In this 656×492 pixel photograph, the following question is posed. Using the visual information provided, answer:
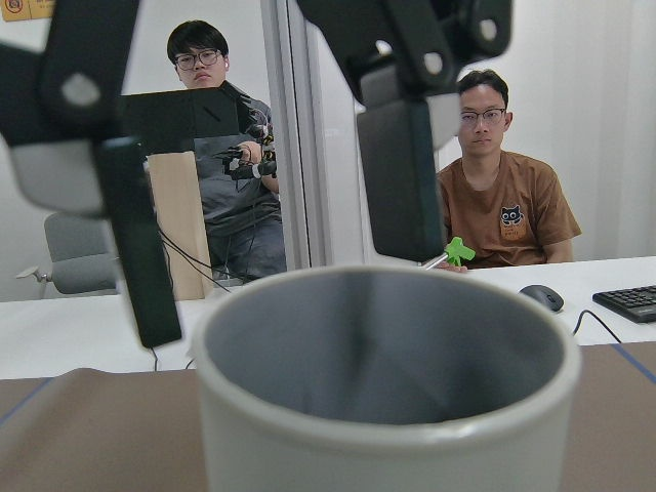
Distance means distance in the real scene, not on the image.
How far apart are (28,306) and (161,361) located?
2.184 feet

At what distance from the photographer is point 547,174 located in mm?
1503

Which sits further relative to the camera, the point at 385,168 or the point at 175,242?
the point at 175,242

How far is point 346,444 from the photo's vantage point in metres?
0.074

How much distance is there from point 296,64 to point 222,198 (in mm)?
1119

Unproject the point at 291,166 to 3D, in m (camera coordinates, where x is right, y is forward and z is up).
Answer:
(-0.046, 0.582, 0.096)

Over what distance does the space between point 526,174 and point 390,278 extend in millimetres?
1539

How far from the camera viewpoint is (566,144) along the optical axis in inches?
96.45

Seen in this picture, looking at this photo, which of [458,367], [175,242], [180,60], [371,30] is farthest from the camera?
[180,60]

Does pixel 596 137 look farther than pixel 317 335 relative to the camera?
Yes

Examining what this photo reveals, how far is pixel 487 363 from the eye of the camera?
13.4 centimetres

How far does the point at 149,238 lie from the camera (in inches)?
4.00

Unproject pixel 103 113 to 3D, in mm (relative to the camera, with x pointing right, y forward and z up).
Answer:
(-44, 92, 26)

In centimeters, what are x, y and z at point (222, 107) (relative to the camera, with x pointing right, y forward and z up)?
(-26.2, 116.9, 33.9)

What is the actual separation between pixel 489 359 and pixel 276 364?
61mm

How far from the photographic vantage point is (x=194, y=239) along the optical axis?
126.8 cm

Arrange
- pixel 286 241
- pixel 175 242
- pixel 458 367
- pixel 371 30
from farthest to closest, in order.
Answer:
pixel 175 242 > pixel 286 241 > pixel 458 367 > pixel 371 30

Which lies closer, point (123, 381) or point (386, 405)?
point (386, 405)

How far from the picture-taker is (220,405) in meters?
0.088

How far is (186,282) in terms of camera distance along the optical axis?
128.1 centimetres

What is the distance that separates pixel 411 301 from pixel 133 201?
3.29 inches

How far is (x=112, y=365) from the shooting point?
0.951 m

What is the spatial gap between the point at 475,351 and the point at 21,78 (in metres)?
0.126
